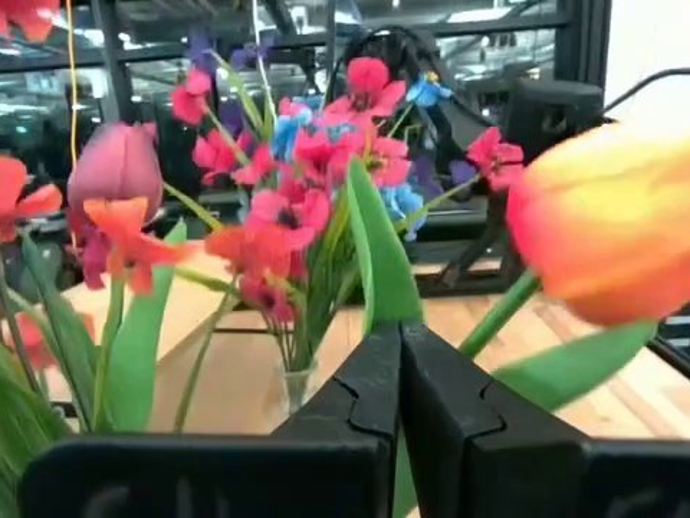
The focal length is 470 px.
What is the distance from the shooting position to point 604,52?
2.045 ft

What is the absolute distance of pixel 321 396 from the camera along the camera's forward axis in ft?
0.225

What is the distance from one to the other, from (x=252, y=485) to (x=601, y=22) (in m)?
0.750

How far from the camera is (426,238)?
1.161m

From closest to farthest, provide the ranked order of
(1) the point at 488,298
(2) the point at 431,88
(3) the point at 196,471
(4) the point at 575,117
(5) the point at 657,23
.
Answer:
1. (3) the point at 196,471
2. (4) the point at 575,117
3. (2) the point at 431,88
4. (1) the point at 488,298
5. (5) the point at 657,23

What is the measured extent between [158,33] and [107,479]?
340.7 centimetres

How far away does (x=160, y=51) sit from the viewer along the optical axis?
2918 mm

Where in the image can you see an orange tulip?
(654, 202)

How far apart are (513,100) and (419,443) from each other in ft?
1.249

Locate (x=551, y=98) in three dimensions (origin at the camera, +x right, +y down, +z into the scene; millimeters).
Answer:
(168, -131, 381)

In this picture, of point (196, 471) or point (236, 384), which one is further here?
point (236, 384)

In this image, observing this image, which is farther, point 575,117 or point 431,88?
point 431,88

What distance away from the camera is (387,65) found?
0.577 m

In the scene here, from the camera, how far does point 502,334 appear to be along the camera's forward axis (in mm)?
650

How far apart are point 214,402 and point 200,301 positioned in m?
0.165

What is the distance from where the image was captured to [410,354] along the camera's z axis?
87mm

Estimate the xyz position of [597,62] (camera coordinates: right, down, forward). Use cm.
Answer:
(34.0, -26.5, 62.8)

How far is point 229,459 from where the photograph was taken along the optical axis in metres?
0.035
